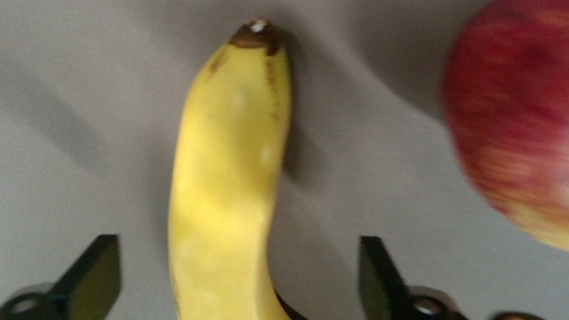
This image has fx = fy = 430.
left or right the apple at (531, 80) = right
